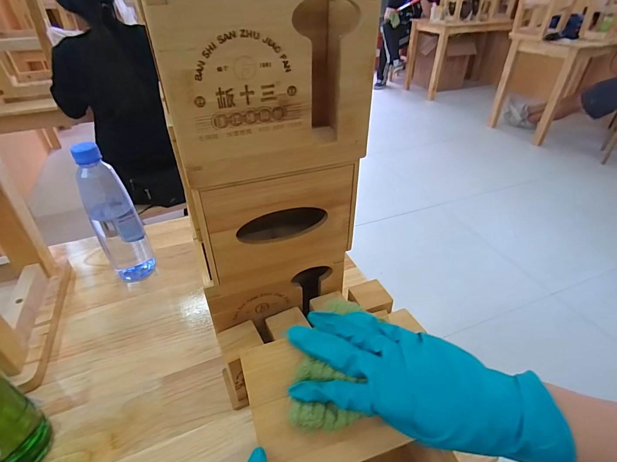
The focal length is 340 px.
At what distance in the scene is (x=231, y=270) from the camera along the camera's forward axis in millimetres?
355

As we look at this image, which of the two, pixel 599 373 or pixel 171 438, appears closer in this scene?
pixel 171 438

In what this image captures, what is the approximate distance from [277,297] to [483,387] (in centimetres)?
23.2

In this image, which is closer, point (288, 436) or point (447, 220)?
point (288, 436)

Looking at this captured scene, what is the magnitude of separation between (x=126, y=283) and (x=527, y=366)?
1.550 metres

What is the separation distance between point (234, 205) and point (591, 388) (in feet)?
5.265

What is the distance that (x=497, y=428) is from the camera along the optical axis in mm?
238

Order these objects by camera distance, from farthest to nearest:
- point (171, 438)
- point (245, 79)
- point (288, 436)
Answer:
point (171, 438)
point (288, 436)
point (245, 79)

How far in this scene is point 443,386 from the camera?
0.258 metres

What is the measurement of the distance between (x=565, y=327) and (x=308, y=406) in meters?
1.516

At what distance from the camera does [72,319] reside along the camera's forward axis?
50.5 centimetres

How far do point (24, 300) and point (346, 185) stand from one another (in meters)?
0.467

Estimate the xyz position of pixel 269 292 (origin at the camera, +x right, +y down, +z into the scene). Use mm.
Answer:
(-46, 72, 398)

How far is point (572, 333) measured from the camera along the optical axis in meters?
1.350

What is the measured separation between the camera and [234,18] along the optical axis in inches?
9.02

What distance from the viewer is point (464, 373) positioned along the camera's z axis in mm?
260

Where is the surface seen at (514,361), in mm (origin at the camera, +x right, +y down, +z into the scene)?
(864, 548, 1430)

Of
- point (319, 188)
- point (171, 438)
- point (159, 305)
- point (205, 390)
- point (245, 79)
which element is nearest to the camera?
point (245, 79)

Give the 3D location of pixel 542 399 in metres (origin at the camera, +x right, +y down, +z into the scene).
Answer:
(0.163, 0.118, 0.238)

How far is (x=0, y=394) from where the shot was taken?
32.1 centimetres

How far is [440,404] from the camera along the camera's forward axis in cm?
25.3

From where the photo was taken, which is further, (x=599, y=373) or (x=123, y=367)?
(x=599, y=373)

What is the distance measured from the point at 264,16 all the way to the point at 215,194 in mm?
142
